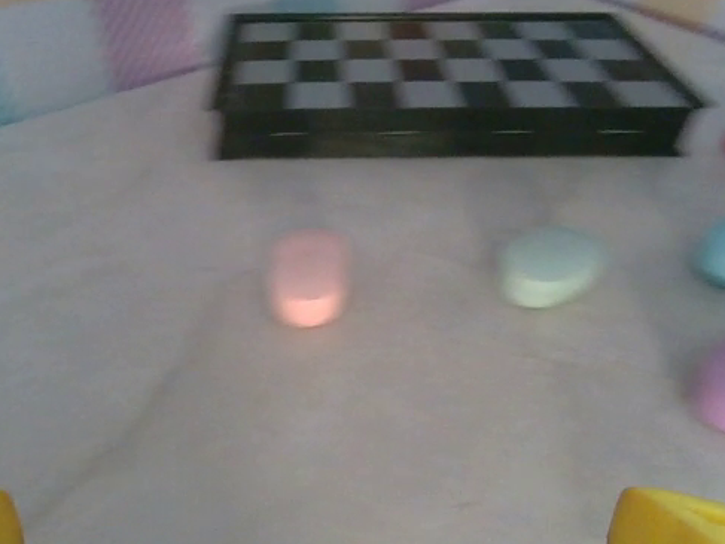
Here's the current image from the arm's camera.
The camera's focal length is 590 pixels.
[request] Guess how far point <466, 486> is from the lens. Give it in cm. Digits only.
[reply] 25.2
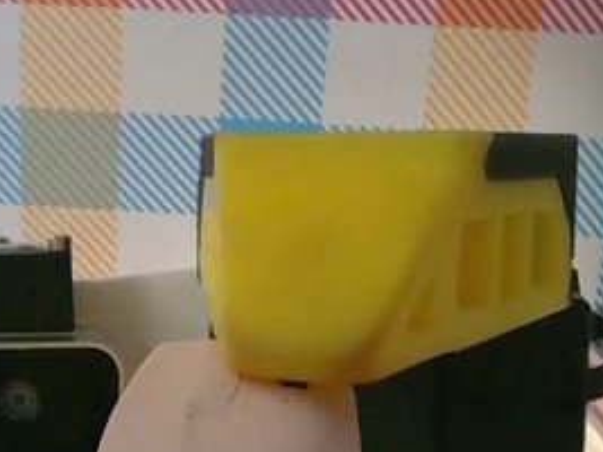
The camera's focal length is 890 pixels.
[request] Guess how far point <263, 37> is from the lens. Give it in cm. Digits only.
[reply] 75.8
